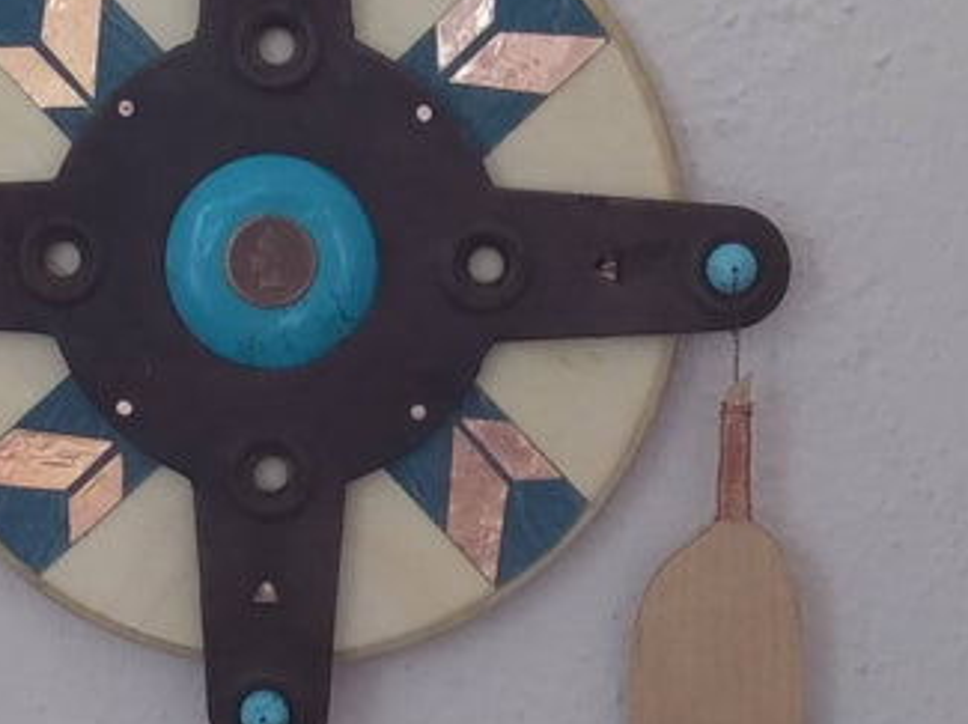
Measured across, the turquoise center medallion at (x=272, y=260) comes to 4.9 centimetres.
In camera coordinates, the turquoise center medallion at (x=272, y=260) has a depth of 81.9 centimetres.
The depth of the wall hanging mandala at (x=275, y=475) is 83.2 centimetres.
